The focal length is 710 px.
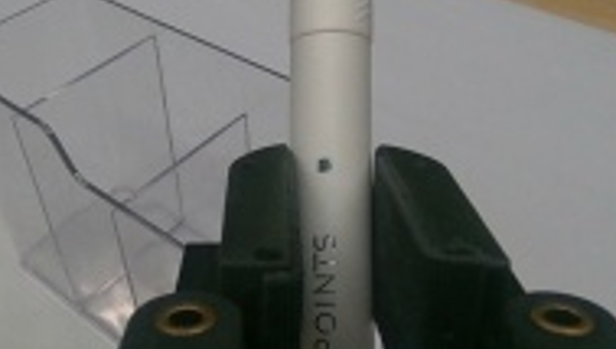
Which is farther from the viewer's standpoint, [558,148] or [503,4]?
[503,4]

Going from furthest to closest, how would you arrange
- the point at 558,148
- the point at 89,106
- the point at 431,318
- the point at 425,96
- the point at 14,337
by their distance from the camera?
the point at 425,96 → the point at 558,148 → the point at 14,337 → the point at 89,106 → the point at 431,318

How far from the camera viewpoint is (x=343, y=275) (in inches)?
3.45

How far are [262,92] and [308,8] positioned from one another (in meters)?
0.14

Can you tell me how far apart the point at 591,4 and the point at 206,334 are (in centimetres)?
49.1

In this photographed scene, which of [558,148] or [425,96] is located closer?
[558,148]

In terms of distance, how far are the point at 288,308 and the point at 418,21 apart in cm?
39.4

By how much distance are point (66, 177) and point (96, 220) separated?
0.01m

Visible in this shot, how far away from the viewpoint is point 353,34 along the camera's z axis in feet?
0.28

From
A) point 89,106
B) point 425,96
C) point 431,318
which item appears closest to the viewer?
point 431,318

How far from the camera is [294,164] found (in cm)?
8.8

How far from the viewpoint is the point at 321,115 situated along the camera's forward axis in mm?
84

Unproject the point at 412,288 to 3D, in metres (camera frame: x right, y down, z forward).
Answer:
(0.011, 0.012, 0.076)

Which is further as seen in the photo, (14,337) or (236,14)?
(236,14)

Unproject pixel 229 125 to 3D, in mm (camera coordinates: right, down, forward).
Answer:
(-26, -16, 229)

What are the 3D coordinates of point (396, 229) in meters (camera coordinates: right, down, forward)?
(0.010, 0.006, 0.081)

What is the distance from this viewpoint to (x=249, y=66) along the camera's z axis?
8.72 inches

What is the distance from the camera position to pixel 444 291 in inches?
2.81

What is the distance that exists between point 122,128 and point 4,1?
26.9 cm

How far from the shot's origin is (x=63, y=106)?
225 millimetres

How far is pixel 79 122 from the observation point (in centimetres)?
23.6

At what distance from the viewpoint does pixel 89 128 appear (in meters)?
0.24
